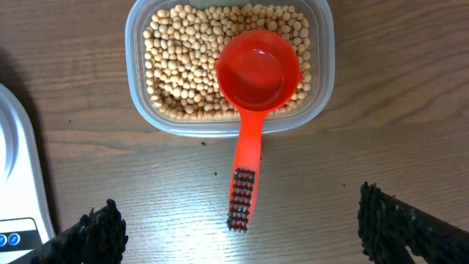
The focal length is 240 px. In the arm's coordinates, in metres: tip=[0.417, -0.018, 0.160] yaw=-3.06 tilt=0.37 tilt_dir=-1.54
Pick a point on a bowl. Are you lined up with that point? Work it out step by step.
Bowl: pixel (281, 122)
Going straight down, the gripper lands at: (230, 168)
Offset right in the picture ≈ 0.041 m
Offset up in the picture ≈ 0.037 m
Picture right, in the arm's axes = (cos(yaw), sin(yaw)) = (cos(-3.06), sin(-3.06)) = (-0.997, -0.082)
Picture up, in the arm's axes = (-sin(yaw), cos(yaw)) = (0.082, -0.997)
Move = offset right · picture right + offset up · picture up = 0.041 · (-0.997, -0.082) + 0.037 · (0.082, -0.997) = (-0.038, -0.040) m
Target = tip + move = (0.417, -0.018) + (-0.038, -0.040) = (0.379, -0.058) m
Distance to move = √((-0.038)² + (-0.040)²) = 0.055 m
Lined up (within 0.02 m)? 0.055 ≥ 0.02, so no
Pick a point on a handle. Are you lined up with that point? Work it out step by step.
Handle: pixel (250, 139)
Going straight down, the gripper lands at: (230, 168)
Offset right in the picture ≈ 0.015 m
Offset up in the picture ≈ 0.024 m
Picture right, in the arm's axes = (cos(yaw), sin(yaw)) = (cos(-3.06), sin(-3.06)) = (-0.997, -0.082)
Picture up, in the arm's axes = (-sin(yaw), cos(yaw)) = (0.082, -0.997)
Move = offset right · picture right + offset up · picture up = 0.015 · (-0.997, -0.082) + 0.024 · (0.082, -0.997) = (-0.013, -0.025) m
Target = tip + move = (0.417, -0.018) + (-0.013, -0.025) = (0.404, -0.043) m
Distance to move = √((-0.013)² + (-0.025)²) = 0.028 m
Lined up (within 0.02 m)? 0.028 ≥ 0.02, so no
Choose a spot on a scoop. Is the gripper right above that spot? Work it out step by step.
Scoop: pixel (258, 70)
Going straight down, the gripper lands at: (230, 168)
Offset right in the picture ≈ 0.023 m
Offset up in the picture ≈ 0.079 m
Picture right, in the arm's axes = (cos(yaw), sin(yaw)) = (cos(-3.06), sin(-3.06)) = (-0.997, -0.082)
Picture up, in the arm's axes = (-sin(yaw), cos(yaw)) = (0.082, -0.997)
Move = offset right · picture right + offset up · picture up = 0.023 · (-0.997, -0.082) + 0.079 · (0.082, -0.997) = (-0.016, -0.081) m
Target = tip + move = (0.417, -0.018) + (-0.016, -0.081) = (0.401, -0.099) m
Distance to move = √((-0.016)² + (-0.081)²) = 0.083 m
Lined up (within 0.02 m)? 0.083 ≥ 0.02, so no
